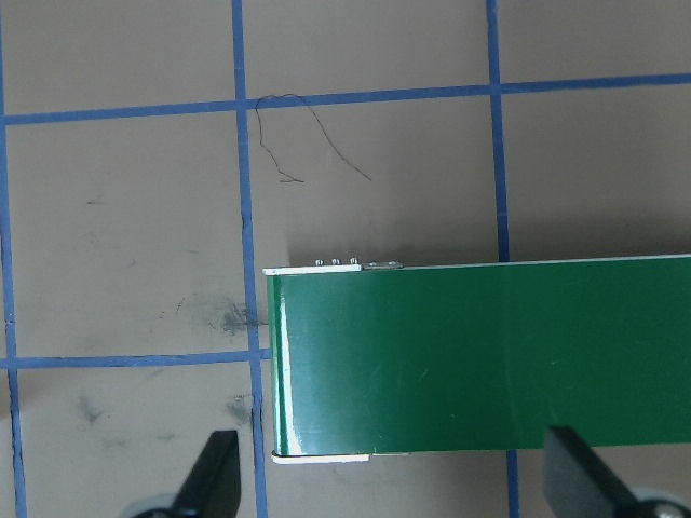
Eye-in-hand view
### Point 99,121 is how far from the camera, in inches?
That's 19.1in.

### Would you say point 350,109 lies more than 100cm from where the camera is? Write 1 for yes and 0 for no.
0

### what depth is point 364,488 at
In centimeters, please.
Around 47.9cm.

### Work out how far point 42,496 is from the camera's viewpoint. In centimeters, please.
Point 42,496 sits about 49.0cm away.

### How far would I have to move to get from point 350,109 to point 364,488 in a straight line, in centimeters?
36.3cm

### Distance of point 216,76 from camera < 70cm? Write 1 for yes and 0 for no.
1

